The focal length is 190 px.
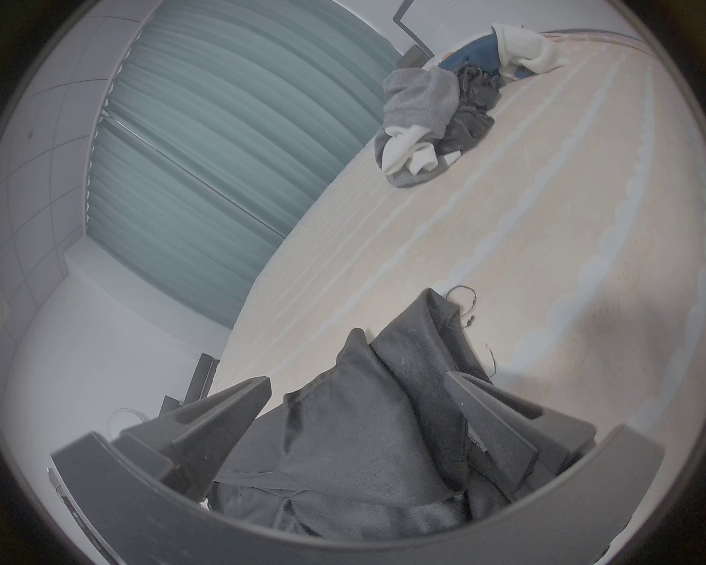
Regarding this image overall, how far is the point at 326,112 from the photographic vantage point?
1.048 metres

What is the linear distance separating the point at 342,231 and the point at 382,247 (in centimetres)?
18.0

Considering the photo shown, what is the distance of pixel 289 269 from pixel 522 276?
59.4cm

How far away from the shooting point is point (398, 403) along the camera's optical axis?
105mm

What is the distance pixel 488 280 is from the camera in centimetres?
11.7

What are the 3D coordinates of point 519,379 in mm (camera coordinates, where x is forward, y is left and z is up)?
(75, -89, -52)

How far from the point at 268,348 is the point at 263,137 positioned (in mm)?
1467

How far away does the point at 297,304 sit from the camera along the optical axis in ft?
1.233

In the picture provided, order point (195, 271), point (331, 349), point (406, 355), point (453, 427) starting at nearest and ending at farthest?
1. point (453, 427)
2. point (406, 355)
3. point (331, 349)
4. point (195, 271)

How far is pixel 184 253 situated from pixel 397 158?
2.173 meters

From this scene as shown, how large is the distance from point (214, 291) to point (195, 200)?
994mm

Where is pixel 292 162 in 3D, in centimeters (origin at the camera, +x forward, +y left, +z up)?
(123.8, 44.6, 89.1)

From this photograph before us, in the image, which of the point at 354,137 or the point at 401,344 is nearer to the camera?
the point at 401,344

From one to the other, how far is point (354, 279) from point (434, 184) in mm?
168

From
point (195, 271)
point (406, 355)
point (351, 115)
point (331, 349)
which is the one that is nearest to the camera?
point (406, 355)

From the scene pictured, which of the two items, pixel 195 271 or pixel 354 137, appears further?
pixel 195 271

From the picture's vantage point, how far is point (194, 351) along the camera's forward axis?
1780 millimetres

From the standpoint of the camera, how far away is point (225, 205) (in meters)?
1.349

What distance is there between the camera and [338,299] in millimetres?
261

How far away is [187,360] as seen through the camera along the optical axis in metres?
1.686

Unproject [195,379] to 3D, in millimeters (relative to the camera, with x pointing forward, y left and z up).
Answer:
(1609, 1747, -1069)

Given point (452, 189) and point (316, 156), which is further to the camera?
point (316, 156)

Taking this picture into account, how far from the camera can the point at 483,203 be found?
15.0 centimetres
